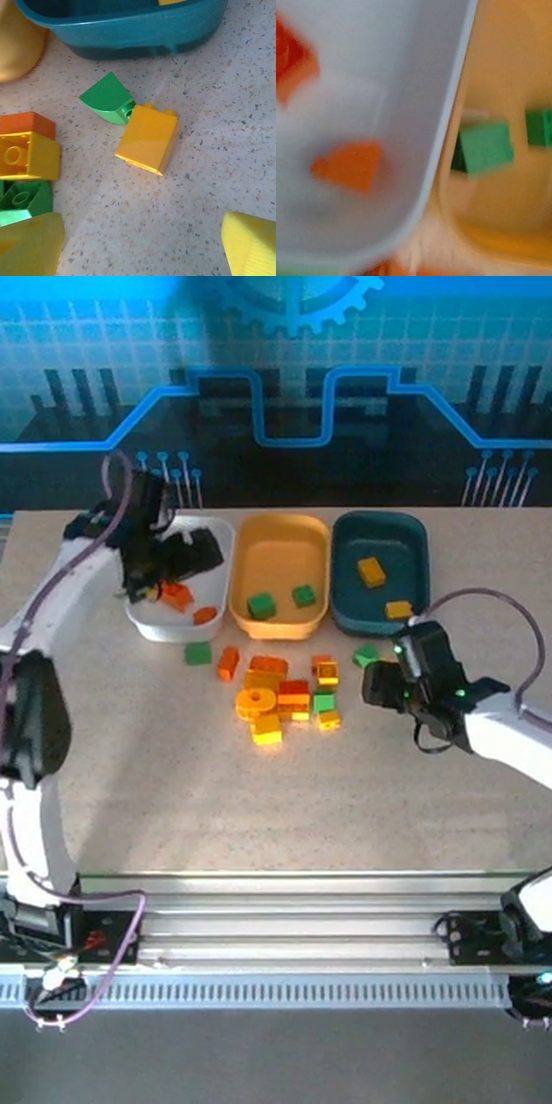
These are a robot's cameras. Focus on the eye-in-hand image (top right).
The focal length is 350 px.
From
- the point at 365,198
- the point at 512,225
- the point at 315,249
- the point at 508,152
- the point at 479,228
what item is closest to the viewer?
the point at 315,249

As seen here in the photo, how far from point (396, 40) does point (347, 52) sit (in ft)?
0.123

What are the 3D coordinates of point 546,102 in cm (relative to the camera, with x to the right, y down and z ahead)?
(11.2, -3.0, 30.6)

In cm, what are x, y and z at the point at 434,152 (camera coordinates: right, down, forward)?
(1.1, 0.8, 19.1)

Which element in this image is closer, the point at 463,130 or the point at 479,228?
the point at 463,130

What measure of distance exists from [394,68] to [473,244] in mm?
127

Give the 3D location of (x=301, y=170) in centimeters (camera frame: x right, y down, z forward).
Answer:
(-7.2, 2.1, 22.2)

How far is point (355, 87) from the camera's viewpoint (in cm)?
23.6

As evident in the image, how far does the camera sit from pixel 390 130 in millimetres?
241

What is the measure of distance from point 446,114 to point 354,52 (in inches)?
3.31

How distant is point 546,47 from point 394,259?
0.701 feet

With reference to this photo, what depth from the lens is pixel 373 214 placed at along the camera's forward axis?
0.210 m

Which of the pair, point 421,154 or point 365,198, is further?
point 365,198

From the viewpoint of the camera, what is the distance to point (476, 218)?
28.0 cm

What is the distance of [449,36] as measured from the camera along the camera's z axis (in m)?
0.207

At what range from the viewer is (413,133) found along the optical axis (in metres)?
0.214

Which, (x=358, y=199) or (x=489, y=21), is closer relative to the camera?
(x=358, y=199)

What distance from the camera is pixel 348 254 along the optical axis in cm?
17.7

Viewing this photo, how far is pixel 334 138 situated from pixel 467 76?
96mm

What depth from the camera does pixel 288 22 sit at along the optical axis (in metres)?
0.214

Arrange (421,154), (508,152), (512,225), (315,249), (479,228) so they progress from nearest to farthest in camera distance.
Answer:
1. (315,249)
2. (421,154)
3. (508,152)
4. (479,228)
5. (512,225)

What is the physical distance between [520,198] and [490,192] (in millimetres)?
32

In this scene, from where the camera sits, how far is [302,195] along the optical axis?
0.223 metres
